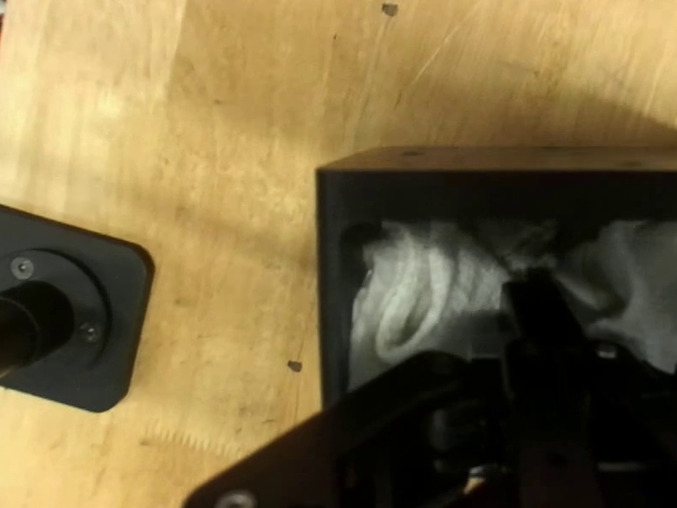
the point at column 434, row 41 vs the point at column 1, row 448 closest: The point at column 434, row 41
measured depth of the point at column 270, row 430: 28.6 cm
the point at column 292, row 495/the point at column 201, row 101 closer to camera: The point at column 292, row 495
